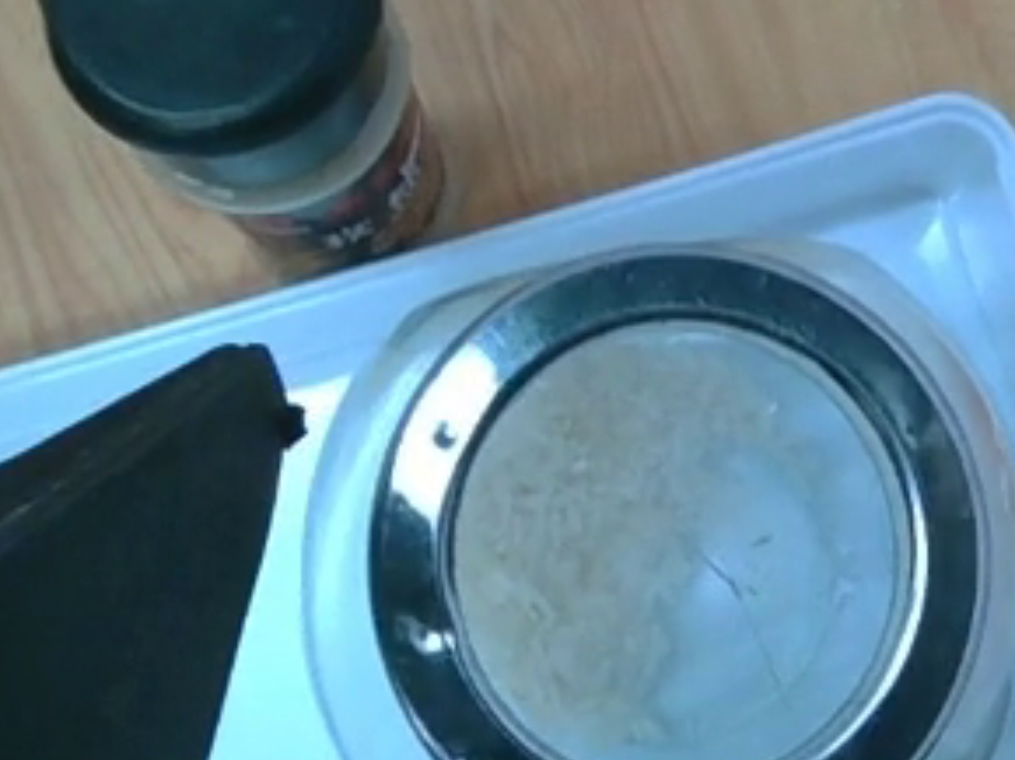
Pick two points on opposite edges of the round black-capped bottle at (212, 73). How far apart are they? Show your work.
True size ≈ 3.8 cm
Endpoints: (89, 113), (392, 15)
Size in the image = sqrt((392 - 89)^2 + (113 - 15)^2) = 318 px
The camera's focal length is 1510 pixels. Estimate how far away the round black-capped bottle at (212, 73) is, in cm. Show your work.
Distance from the camera = focal length * true size / size in the image = 1510 * 3.8 / 318 = 18.0 cm
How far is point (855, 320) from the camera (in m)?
0.174
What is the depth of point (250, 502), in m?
0.141
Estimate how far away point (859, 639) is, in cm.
16.5
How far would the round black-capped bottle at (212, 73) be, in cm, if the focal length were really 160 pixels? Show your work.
Distance from the camera = focal length * true size / size in the image = 160 * 3.8 / 318 = 1.9 cm
